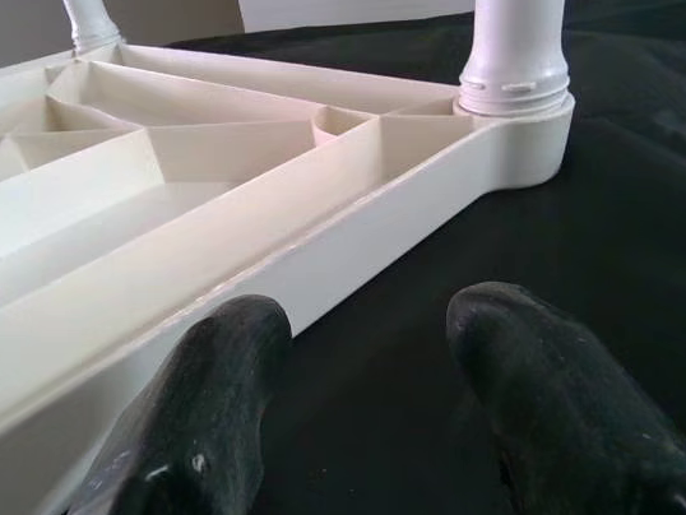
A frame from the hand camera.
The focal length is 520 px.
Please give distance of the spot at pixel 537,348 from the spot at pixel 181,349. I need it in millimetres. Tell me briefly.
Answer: Close to 51 mm.
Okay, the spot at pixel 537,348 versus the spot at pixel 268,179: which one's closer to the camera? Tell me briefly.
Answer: It looks like the spot at pixel 537,348 is nearer.
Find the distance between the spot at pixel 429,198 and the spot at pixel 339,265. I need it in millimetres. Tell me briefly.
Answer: Just about 42 mm.
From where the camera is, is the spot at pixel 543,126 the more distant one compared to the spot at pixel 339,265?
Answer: Yes.
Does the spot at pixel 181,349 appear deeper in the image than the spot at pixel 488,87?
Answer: No.
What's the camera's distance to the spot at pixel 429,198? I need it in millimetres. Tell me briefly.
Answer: That's 181 mm.
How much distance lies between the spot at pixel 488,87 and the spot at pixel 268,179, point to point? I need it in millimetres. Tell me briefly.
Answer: Close to 91 mm.
